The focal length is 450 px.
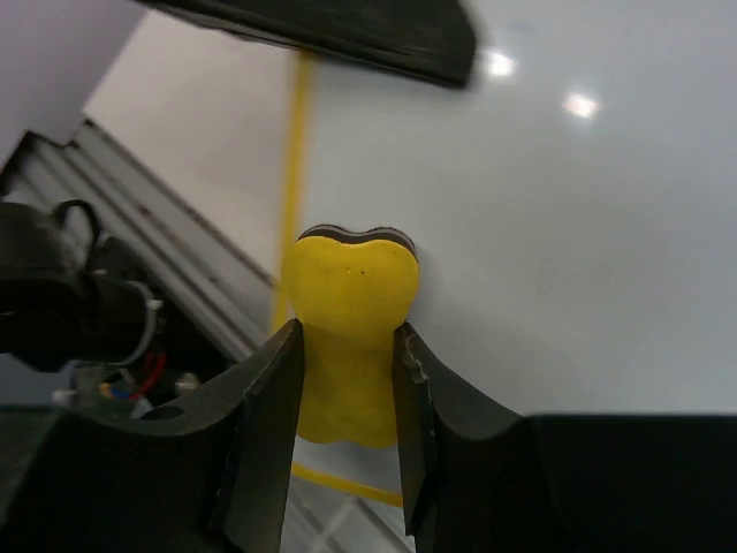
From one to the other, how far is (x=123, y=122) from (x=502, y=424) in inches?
19.77

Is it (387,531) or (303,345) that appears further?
(387,531)

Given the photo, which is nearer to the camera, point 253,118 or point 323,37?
point 323,37

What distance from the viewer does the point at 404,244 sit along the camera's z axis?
133 mm

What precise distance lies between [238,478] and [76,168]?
53.4 centimetres

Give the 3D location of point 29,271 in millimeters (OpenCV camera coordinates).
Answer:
(-185, -7, 243)

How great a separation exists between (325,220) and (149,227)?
1.082 feet

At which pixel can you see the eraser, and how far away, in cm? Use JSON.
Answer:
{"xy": [349, 323], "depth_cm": 13.4}

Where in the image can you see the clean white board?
(553, 254)

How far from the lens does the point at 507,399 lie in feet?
0.55

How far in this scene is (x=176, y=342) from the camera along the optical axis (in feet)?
1.13

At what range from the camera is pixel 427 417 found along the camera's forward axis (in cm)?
7.8

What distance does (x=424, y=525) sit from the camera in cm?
8.3

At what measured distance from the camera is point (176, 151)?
40.6 centimetres

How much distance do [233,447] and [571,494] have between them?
2.19 inches

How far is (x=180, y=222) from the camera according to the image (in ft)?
1.31

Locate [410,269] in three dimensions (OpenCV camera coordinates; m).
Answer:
(0.012, -0.004, 0.130)

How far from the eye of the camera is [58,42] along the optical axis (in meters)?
0.48
